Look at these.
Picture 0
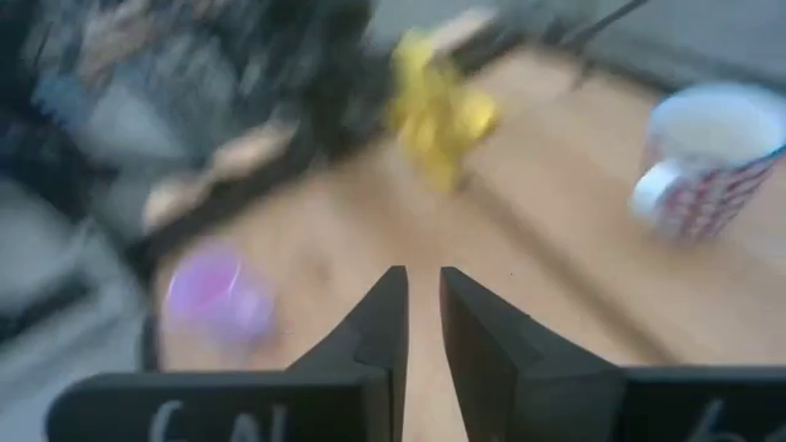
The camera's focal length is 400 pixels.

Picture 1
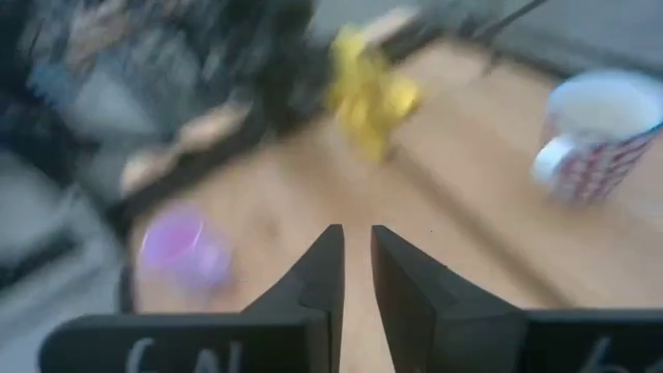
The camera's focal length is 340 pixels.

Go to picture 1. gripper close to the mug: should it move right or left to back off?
Left.
